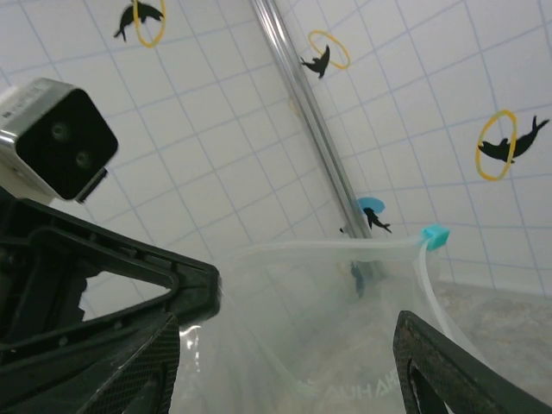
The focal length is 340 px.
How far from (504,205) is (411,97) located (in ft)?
0.73

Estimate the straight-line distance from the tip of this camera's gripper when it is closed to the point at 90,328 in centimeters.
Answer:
6.1

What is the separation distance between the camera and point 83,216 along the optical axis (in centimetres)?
51.8

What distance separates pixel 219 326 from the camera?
0.62 meters

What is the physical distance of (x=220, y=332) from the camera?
0.62 m

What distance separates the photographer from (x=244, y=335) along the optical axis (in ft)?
2.11

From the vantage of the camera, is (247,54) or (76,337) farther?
(247,54)

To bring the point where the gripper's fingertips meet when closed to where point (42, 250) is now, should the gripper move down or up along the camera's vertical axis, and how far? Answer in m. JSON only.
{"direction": "up", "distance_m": 0.020}

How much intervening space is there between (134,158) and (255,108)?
256 mm

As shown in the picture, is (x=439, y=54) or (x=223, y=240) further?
(x=223, y=240)

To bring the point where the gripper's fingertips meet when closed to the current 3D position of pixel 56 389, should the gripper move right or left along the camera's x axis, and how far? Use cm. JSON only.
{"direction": "left", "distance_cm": 4.0}

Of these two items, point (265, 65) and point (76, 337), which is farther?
point (265, 65)

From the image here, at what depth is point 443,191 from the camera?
0.58 metres

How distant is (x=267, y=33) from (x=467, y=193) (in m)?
0.49

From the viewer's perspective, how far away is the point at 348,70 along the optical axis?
2.039ft

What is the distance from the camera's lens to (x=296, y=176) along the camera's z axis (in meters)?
0.72

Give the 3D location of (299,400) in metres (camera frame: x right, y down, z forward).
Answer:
(0.032, 0.300, 0.520)

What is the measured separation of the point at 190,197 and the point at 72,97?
46.5 centimetres

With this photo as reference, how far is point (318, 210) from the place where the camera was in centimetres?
75.0

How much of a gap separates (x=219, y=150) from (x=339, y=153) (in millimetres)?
266

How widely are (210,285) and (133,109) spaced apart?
53.3 centimetres

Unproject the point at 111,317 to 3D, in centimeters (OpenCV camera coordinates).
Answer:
(-5.2, 3.4, 10.5)

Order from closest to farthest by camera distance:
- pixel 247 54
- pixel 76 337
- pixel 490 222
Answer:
1. pixel 76 337
2. pixel 490 222
3. pixel 247 54

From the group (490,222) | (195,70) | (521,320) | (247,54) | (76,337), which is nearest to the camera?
(76,337)

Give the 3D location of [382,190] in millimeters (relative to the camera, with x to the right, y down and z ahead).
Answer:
(212, -36, 693)

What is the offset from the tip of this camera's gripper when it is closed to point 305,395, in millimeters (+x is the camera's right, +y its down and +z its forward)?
(39, 260, 431)

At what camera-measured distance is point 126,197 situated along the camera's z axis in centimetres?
55.0
